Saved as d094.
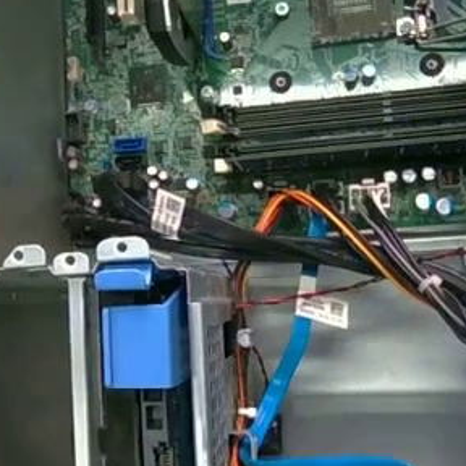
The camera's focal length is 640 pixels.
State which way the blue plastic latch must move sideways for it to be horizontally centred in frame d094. right
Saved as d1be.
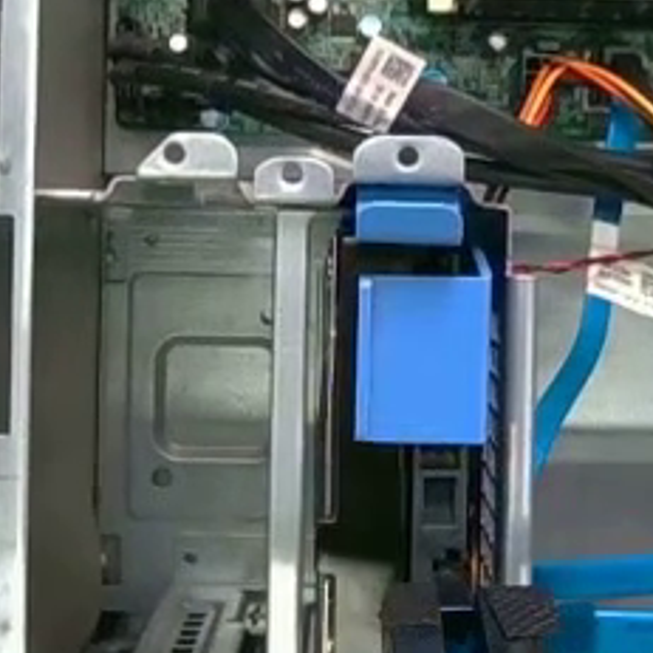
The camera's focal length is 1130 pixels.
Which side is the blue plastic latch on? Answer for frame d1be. right
